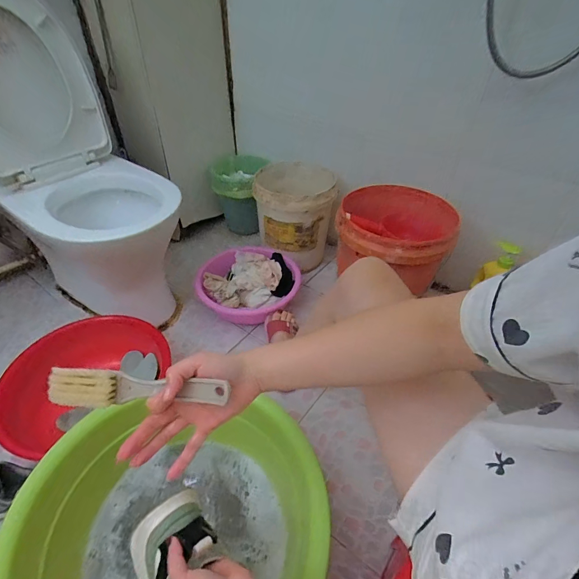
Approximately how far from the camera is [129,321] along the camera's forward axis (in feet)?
2.93

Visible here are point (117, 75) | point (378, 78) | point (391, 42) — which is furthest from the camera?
point (117, 75)

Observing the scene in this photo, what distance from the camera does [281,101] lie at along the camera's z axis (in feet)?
3.59

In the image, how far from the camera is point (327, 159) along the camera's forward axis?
3.720 feet

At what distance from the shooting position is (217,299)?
1031 millimetres

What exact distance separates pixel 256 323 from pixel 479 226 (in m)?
0.74

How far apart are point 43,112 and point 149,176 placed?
27.3cm

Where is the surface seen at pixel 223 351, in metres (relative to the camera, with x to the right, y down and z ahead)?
(-0.202, 0.191, 1.038)

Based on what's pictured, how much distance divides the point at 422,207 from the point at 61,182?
101.6 cm

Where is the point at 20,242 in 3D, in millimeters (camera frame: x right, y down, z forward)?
(-877, -152, 1099)

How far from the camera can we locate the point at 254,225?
4.731 ft

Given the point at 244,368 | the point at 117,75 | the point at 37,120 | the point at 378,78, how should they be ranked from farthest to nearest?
the point at 117,75 → the point at 37,120 → the point at 378,78 → the point at 244,368

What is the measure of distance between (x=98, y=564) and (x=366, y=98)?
104.3 centimetres

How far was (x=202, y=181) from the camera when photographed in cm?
128.7

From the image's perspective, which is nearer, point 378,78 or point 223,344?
point 378,78

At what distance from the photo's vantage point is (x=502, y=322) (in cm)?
28.8

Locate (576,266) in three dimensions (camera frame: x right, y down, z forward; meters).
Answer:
(0.196, -0.015, 0.242)

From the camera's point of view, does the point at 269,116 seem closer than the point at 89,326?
No

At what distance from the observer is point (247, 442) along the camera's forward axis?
2.313ft

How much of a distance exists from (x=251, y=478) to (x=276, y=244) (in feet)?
2.44

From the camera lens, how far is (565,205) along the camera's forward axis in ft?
3.23

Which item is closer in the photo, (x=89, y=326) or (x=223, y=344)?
(x=89, y=326)

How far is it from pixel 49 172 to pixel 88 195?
103mm
